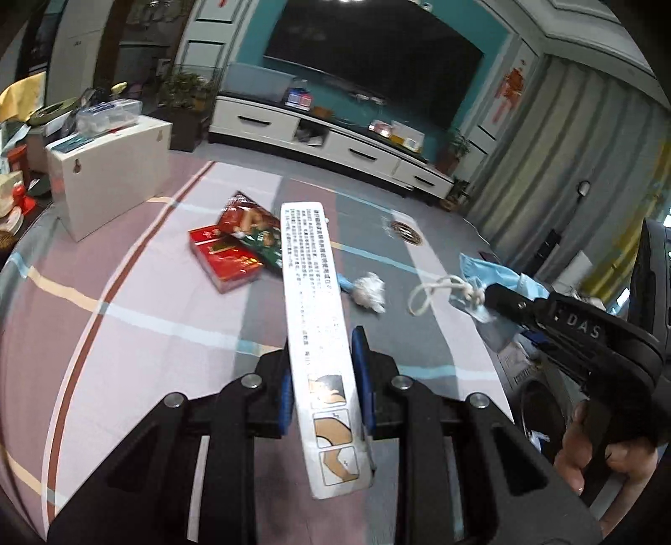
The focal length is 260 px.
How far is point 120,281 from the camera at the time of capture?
0.708ft

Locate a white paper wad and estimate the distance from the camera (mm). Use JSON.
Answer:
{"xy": [369, 289], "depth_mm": 319}

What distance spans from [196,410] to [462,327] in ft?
1.372

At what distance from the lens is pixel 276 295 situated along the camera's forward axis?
0.294 metres

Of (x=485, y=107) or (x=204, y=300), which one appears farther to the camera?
(x=485, y=107)

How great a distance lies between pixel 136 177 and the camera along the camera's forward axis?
27.5 centimetres

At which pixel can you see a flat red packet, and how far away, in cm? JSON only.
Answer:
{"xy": [224, 260], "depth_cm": 27.2}

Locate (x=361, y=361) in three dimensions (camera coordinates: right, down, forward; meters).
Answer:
(0.013, 0.034, 0.093)

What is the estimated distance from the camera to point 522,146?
181.1 cm

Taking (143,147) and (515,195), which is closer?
(143,147)

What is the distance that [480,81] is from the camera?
62.39 inches

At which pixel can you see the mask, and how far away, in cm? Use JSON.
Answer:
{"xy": [489, 273], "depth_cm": 16.6}

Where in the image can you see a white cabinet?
(109, 172)

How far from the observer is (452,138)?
6.516ft

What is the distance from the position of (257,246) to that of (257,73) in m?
1.745

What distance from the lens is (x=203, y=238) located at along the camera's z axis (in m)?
0.282

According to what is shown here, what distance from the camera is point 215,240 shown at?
288mm

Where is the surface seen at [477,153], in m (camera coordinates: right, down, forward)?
(1.546, -1.205, 2.118)

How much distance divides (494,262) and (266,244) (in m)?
2.255

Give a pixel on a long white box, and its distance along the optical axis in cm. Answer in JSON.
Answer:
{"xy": [315, 302], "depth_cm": 10.2}

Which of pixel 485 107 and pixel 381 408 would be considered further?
pixel 485 107

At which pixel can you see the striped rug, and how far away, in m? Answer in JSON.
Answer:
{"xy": [147, 336], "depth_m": 0.194}

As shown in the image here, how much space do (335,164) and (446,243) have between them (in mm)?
1023
